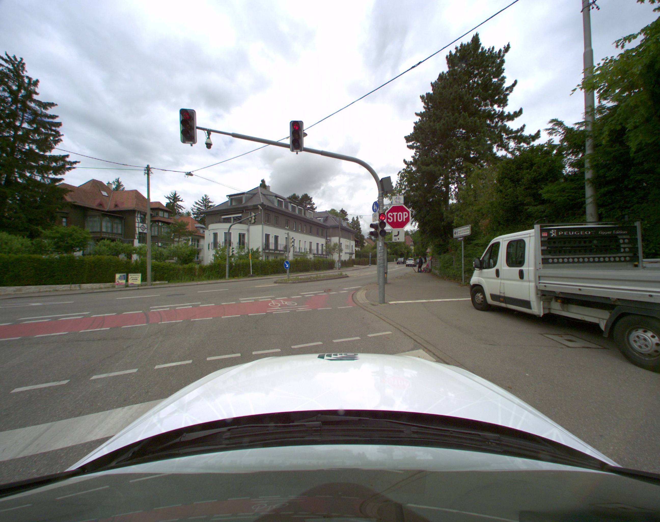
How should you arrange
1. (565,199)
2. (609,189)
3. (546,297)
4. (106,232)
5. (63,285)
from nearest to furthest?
1. (546,297)
2. (609,189)
3. (565,199)
4. (63,285)
5. (106,232)

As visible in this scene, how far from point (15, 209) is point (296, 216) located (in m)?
31.6

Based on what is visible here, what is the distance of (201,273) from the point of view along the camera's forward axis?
961 inches

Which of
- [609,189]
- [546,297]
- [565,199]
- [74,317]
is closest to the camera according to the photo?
[546,297]

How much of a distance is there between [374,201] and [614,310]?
6.59 m

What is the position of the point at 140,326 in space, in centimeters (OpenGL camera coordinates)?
(-474, -161, -602)

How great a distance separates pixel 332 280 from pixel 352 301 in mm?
9558

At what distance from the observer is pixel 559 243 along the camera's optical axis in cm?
556

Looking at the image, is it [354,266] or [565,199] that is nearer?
[565,199]

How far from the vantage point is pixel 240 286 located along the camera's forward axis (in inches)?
602

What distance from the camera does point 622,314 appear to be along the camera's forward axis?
3554mm

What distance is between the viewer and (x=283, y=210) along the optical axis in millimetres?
39459

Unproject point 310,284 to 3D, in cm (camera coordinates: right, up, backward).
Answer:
(-155, -158, -1587)

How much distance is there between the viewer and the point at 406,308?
7.85 metres

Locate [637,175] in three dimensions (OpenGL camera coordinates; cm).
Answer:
(698, 191, -570)

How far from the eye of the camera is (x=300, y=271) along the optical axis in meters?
33.5

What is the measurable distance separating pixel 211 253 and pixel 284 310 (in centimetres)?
3242

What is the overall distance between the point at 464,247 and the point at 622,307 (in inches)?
430

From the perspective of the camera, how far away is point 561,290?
4.50m

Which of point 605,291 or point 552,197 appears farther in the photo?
point 552,197

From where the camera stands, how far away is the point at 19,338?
518cm

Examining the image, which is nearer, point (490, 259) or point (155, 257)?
point (490, 259)

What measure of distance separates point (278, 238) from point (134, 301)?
2962 centimetres
